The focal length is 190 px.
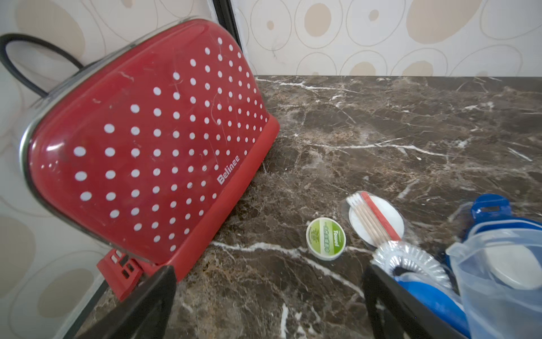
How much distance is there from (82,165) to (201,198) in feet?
0.35

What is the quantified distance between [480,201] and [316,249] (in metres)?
0.19

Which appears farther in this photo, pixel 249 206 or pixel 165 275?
pixel 249 206

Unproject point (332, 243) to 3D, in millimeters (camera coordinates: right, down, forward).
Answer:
(74, 80, 220)

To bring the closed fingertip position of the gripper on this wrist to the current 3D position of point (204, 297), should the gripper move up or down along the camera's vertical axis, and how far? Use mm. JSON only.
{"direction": "down", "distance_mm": 86}

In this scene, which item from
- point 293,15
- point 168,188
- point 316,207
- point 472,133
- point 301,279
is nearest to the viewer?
point 168,188

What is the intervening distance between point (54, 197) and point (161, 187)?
0.07 metres

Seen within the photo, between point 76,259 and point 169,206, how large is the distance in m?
0.20

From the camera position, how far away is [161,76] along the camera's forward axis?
0.557 ft

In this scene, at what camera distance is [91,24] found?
9.92 inches

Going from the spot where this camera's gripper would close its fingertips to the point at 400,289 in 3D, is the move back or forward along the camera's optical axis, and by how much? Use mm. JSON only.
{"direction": "back", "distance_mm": 20}

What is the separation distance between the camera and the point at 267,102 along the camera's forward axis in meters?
0.43

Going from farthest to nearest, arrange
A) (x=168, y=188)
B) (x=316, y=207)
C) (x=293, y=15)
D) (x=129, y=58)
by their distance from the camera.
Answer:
(x=293, y=15) > (x=316, y=207) > (x=168, y=188) > (x=129, y=58)

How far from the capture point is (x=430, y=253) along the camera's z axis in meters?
0.21

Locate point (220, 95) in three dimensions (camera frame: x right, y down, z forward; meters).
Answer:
(-0.056, -0.080, 0.221)

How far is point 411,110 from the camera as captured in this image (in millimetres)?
336

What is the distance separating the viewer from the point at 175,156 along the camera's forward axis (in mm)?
189

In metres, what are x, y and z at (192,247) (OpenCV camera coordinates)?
(-0.088, 0.084, 0.219)

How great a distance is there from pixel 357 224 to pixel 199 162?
0.20 m

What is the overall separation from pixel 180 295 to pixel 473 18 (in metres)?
0.63

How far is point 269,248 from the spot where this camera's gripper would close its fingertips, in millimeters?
148

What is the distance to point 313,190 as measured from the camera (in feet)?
0.90

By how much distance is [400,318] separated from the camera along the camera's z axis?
70 millimetres

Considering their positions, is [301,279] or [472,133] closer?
[301,279]

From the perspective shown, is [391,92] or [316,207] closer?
[316,207]

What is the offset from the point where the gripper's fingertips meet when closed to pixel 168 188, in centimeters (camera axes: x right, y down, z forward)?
(-10.0, -3.3, 9.4)

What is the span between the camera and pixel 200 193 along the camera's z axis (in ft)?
0.72
